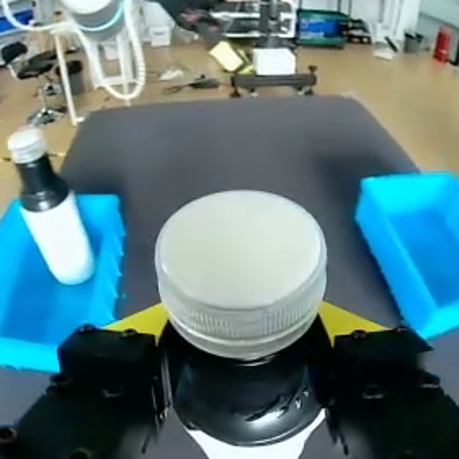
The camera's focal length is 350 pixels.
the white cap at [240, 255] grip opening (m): 0.04
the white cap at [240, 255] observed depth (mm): 78
